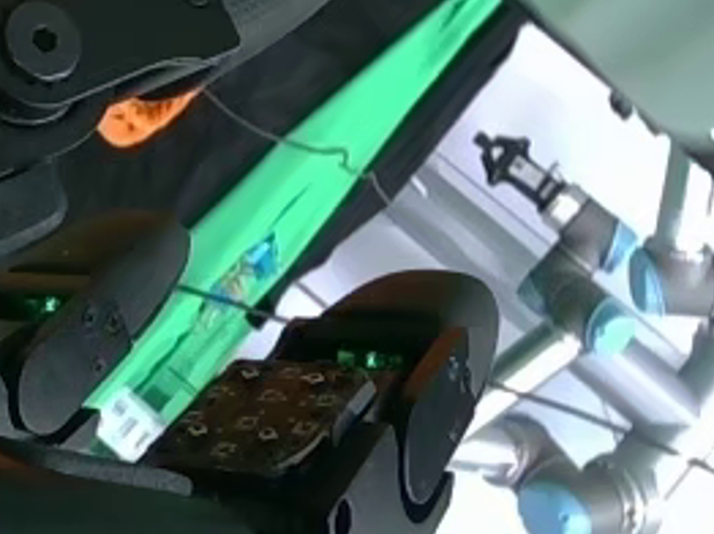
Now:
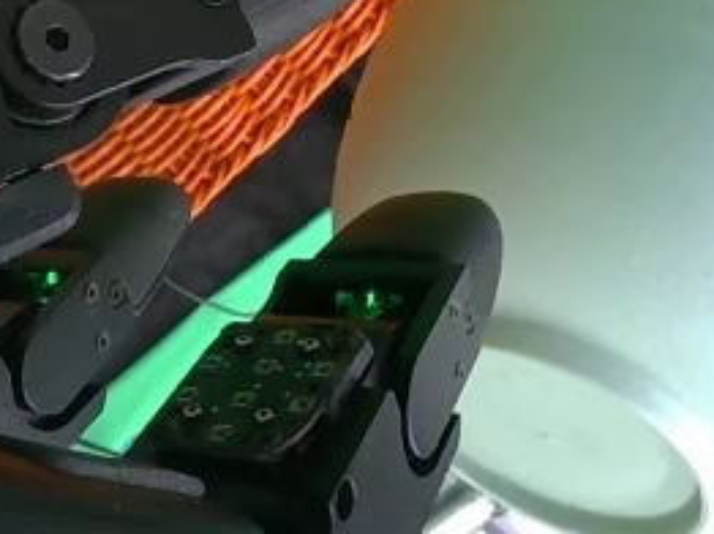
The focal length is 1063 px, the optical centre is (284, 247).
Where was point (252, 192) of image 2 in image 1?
[322, 26]
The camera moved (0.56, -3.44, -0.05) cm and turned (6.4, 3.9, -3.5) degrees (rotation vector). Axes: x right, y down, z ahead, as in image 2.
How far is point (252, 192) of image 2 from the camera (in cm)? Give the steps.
Match in image 1: (322, 26)
Lens distortion: small
With the camera's turn undone = (322, 26) rotated by (-6.4, -3.9, 3.5) degrees = (259, 148)
Disparity in y = 148 - 192 = -44 px
Pixels from centre = 148 - 247 = -99 px
Depth = (focal length · move down - pixels from centre · move ahead) / disparity = (1063 · (-3.44) - (-99) · (-0.05)) / (-44) = (-3656.72 - 4.95) / (-44) = -3661.67 / (-44) = 83.2 cm
